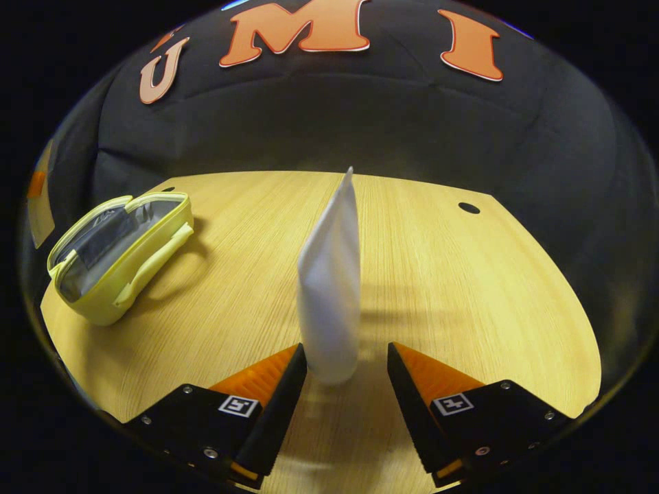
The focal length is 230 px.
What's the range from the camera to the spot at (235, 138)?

Roughly 50.8cm from the viewpoint.

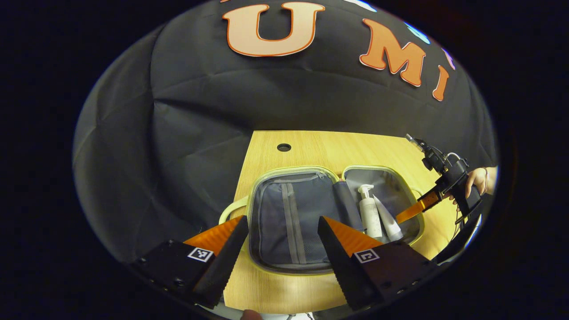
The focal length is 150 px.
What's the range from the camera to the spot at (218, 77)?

Roughly 37.4cm from the viewpoint.

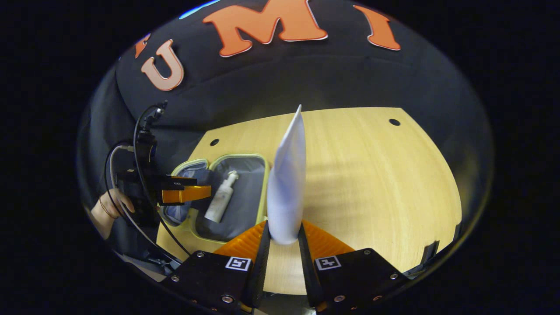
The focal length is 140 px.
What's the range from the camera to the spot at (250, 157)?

Roughly 43.3cm from the viewpoint.

